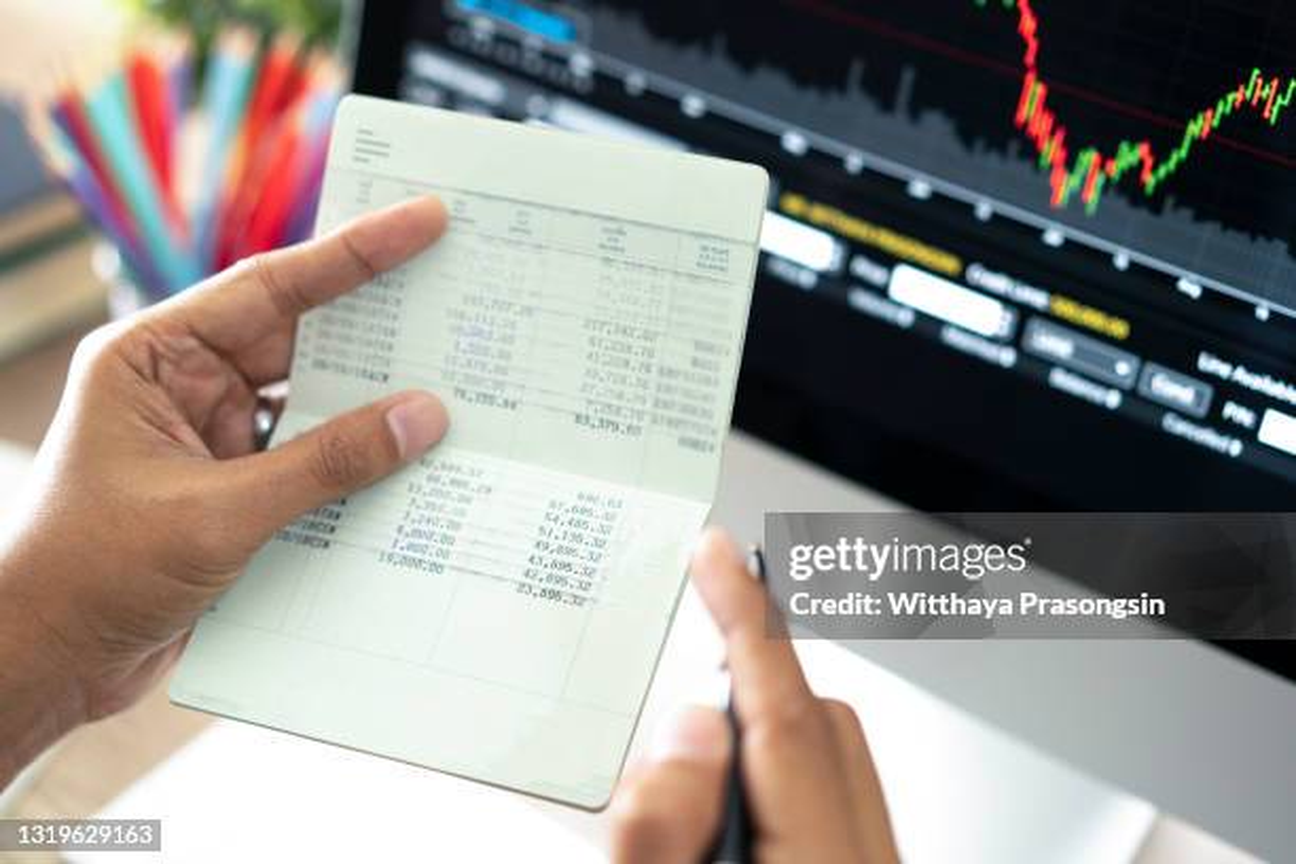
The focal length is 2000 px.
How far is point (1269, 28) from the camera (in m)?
0.564
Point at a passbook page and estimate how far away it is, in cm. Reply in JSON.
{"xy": [522, 466], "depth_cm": 60.9}
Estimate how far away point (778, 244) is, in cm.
65.3
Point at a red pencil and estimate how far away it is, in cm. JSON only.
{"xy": [255, 142], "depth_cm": 78.7}
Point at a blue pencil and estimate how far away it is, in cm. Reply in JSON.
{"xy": [221, 132], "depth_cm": 77.7}
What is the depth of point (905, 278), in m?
0.632
